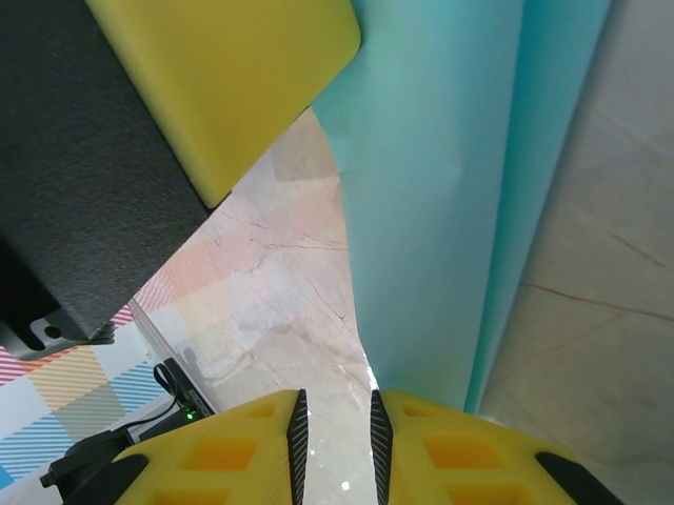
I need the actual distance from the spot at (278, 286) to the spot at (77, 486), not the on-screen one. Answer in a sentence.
The vector from the spot at (278, 286) to the spot at (77, 486) has a length of 336 mm.

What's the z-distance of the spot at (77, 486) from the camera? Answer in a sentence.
From the viewpoint of this photo, the spot at (77, 486) is 349 mm away.

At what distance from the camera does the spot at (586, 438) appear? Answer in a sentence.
Measured from the camera, the spot at (586, 438) is 72 mm away.

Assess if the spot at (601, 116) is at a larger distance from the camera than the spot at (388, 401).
No

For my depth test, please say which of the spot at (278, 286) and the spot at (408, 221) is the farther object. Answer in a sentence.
For the spot at (278, 286) versus the spot at (408, 221), the deeper object is the spot at (278, 286).

